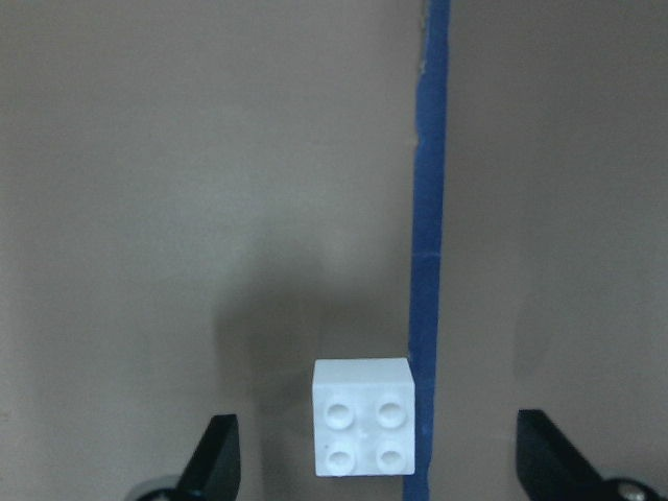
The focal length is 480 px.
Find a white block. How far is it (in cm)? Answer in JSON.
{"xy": [362, 396], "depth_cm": 15.0}
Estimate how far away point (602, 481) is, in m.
0.111
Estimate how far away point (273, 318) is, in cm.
16.7
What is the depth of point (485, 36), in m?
0.149
